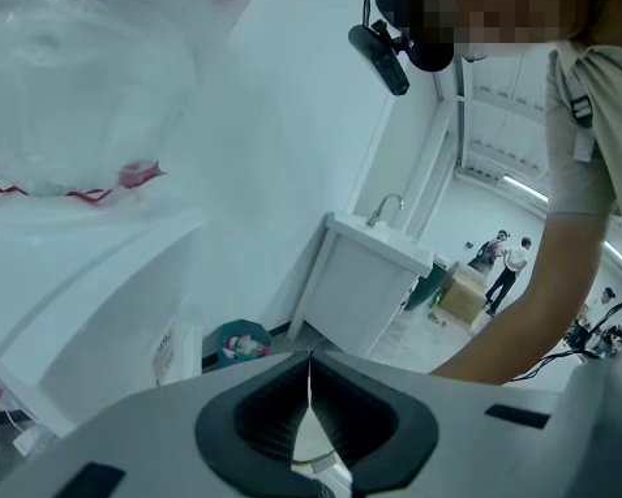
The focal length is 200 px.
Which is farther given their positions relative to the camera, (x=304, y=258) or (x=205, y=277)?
(x=304, y=258)

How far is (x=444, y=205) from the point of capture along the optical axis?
4751mm

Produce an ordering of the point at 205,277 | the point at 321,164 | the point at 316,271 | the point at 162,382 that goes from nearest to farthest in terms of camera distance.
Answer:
the point at 162,382 < the point at 205,277 < the point at 321,164 < the point at 316,271

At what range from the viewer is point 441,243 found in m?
4.89

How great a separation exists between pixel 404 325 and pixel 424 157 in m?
2.18

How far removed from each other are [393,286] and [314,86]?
861 millimetres

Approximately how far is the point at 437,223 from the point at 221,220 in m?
5.77

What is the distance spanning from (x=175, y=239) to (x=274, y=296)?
2.658 feet

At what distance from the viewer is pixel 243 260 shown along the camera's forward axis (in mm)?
701

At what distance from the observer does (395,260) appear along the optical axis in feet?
2.63

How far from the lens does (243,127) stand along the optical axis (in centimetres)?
47.9

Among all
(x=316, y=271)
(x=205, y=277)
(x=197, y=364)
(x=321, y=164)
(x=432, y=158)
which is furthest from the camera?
(x=432, y=158)

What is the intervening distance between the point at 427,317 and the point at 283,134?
2586mm

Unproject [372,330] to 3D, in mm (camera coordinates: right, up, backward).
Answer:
(308, -408, -918)

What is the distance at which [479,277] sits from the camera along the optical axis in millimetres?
2874

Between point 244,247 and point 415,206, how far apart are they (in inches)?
101.71

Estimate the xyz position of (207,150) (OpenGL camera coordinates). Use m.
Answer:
(-0.264, 0.255, -0.440)

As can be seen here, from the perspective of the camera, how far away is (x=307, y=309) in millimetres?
1125

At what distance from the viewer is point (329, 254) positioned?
101.0 cm

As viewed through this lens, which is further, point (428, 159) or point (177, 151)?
point (428, 159)

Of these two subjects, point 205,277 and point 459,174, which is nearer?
point 205,277

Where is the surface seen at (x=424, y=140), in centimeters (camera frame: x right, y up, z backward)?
(150.2, 144.1, -220.5)

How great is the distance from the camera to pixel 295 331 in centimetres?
117.2
